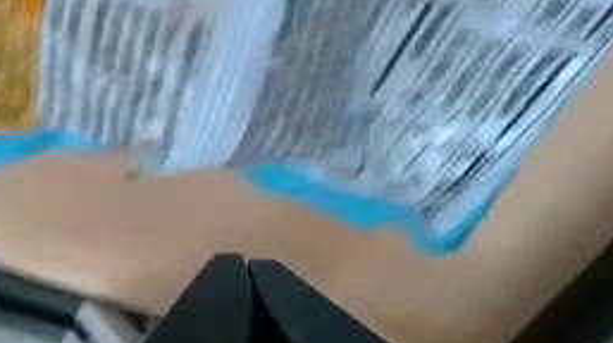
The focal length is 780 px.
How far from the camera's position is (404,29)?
110 millimetres

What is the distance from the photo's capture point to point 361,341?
7.9 centimetres

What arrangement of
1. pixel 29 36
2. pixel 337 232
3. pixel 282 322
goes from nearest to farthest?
pixel 282 322 < pixel 29 36 < pixel 337 232

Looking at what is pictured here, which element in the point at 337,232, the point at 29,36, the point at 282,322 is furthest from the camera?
the point at 337,232

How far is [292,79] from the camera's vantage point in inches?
4.43

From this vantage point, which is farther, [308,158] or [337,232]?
[337,232]

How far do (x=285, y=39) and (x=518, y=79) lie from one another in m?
0.036

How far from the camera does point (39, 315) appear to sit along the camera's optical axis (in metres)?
0.194

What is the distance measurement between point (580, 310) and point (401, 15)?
12.5 cm

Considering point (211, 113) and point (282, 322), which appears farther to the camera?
point (211, 113)

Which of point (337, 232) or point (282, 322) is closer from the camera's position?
point (282, 322)

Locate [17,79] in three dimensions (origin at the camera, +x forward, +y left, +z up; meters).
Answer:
(0.112, 0.044, 0.014)

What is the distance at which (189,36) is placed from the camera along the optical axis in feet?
0.349

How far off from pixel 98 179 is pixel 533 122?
0.309 feet

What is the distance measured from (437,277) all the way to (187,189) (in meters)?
0.069

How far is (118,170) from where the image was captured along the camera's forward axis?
0.566ft

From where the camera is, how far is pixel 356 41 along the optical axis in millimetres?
110

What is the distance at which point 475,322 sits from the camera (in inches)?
8.51

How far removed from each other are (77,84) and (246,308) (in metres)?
0.047

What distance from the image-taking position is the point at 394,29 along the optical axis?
0.360ft

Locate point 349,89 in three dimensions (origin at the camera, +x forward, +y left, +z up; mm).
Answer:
(116, -6, 12)

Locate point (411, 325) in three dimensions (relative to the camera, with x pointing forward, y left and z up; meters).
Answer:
(0.214, -0.027, -0.041)
